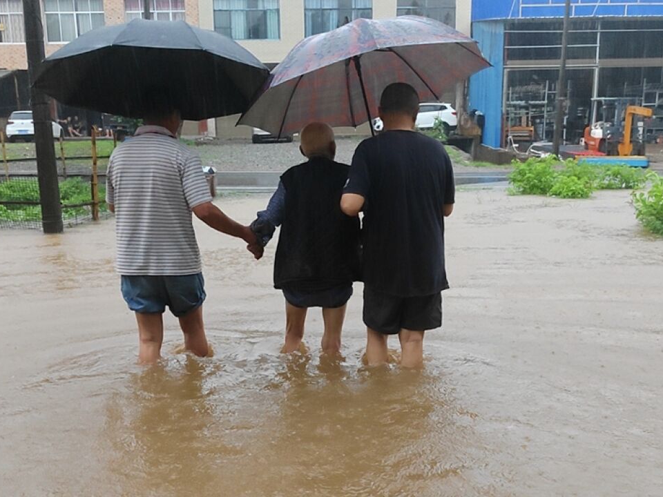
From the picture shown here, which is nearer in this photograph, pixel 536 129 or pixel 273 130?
pixel 273 130

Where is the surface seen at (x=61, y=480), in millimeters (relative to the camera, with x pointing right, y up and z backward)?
(-1208, -1040, -3134)

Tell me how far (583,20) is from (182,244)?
26.7 meters

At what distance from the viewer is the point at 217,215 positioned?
3856 millimetres

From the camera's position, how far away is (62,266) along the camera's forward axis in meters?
7.94

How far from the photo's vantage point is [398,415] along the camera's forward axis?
3.80 m

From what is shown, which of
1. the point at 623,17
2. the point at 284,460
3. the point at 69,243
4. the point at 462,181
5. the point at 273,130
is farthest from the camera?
the point at 623,17

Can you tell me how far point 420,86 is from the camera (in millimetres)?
4680

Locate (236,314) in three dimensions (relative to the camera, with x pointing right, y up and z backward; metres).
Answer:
(-0.82, -0.57, -6.07)

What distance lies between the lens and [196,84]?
4.21 metres

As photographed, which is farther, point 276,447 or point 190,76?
point 190,76

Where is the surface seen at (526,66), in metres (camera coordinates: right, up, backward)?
(7.52, 7.02, -27.22)

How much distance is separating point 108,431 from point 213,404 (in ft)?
2.00

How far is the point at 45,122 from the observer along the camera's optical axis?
959 centimetres

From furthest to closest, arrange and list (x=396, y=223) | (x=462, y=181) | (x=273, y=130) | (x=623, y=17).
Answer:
(x=623, y=17), (x=462, y=181), (x=273, y=130), (x=396, y=223)

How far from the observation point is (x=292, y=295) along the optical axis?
4.34m

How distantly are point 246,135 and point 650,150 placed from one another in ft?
52.9

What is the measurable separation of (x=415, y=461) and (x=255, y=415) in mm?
989

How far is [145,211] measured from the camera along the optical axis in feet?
12.7

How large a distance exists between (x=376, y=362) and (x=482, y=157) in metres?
22.5

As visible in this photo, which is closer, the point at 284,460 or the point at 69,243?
the point at 284,460

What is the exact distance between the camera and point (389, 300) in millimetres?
4090

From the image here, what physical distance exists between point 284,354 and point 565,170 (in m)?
11.2
